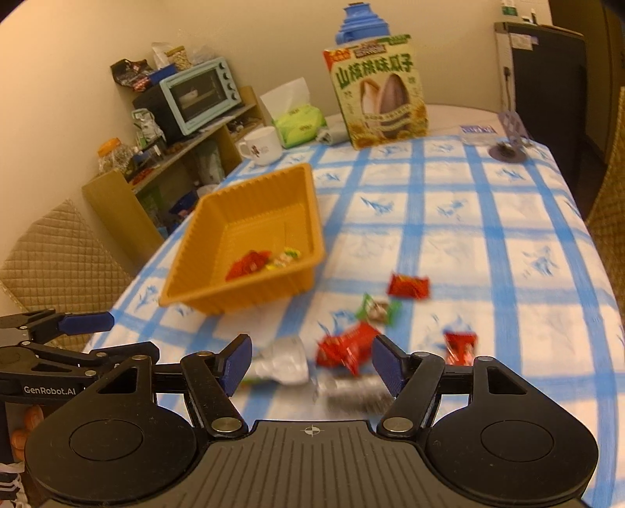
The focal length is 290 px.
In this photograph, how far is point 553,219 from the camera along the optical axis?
0.316 m

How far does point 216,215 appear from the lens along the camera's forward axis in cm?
51.8

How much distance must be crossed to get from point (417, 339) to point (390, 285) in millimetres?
69

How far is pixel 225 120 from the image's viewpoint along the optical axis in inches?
46.62

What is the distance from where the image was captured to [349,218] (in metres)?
0.445

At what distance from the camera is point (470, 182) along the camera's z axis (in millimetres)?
427

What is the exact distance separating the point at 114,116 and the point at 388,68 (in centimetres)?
124.3

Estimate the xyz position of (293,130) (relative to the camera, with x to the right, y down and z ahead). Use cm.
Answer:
(-5.0, -37.6, 72.4)

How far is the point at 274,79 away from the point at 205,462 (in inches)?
61.54

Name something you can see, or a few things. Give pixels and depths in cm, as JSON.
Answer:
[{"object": "green-and-white wrapper", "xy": [377, 308], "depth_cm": 29.6}]

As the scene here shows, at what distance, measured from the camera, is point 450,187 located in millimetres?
432

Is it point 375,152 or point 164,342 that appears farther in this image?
point 375,152

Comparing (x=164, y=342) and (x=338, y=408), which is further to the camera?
(x=164, y=342)

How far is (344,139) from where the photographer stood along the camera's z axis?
0.664m

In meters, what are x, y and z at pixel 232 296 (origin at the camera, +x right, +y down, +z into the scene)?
(-0.096, 0.031, 0.342)

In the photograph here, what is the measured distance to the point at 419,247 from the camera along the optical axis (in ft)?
1.176

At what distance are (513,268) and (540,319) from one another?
0.255 feet

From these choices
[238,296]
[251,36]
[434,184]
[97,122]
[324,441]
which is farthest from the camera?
[251,36]
